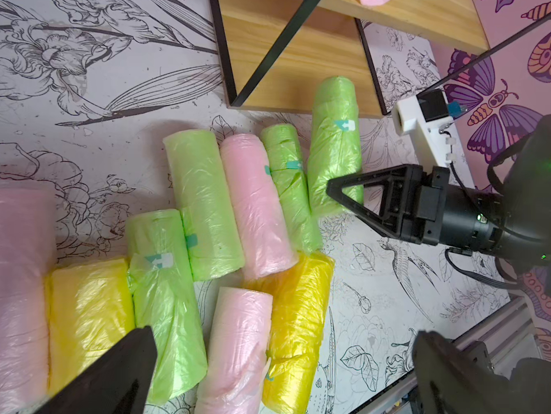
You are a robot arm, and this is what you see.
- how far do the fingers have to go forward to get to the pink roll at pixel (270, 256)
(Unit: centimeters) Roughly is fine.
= 16
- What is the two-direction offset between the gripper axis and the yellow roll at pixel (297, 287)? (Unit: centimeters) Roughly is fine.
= right: 1, down: 12
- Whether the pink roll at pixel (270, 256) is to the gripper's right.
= no
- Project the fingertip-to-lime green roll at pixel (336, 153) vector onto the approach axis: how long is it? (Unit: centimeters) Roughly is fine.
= 22
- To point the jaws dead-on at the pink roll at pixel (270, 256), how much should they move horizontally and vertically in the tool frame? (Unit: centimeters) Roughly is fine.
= left: 2, down: 9
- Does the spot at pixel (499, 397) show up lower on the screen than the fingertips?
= yes
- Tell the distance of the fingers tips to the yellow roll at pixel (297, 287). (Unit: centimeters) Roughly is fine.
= 19
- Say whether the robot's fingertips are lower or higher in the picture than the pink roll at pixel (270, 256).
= lower
